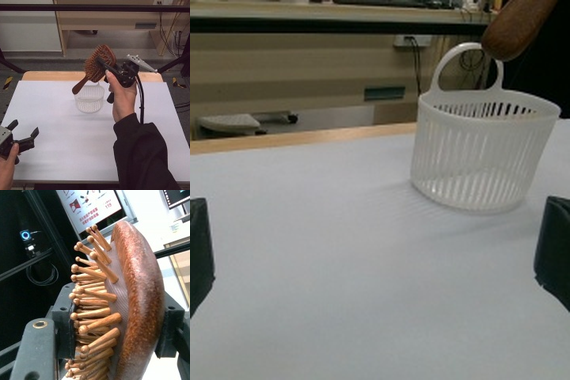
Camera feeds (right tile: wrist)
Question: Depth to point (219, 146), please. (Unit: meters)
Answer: Roughly 0.476 m from the viewpoint.

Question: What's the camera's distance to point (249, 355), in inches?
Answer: The depth is 7.3 in.

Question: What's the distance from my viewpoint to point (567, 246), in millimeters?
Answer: 84 mm, roughly.

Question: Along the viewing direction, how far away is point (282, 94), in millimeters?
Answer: Somewhere near 1421 mm.

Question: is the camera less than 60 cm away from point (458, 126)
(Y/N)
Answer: Y.

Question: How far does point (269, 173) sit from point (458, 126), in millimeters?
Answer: Roughly 202 mm.

